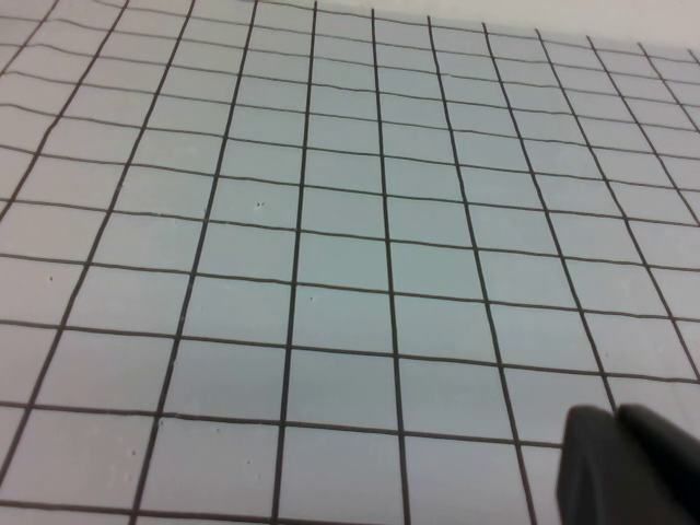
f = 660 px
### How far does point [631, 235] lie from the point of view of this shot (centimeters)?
44.4 centimeters

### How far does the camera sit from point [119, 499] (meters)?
0.261 meters

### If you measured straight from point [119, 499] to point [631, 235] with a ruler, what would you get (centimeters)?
35.1 centimeters

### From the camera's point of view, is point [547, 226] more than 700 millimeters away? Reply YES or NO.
NO

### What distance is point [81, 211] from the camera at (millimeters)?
372 millimeters

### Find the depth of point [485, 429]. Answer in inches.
12.3 inches

